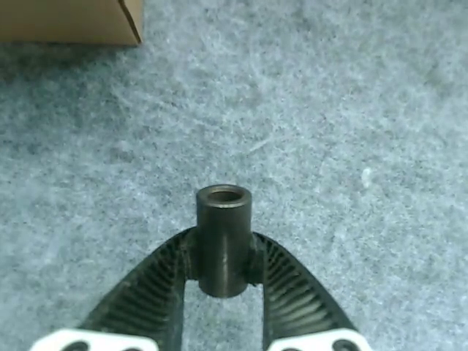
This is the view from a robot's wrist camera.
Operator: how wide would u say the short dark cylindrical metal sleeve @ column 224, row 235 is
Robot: 1.8 centimeters.
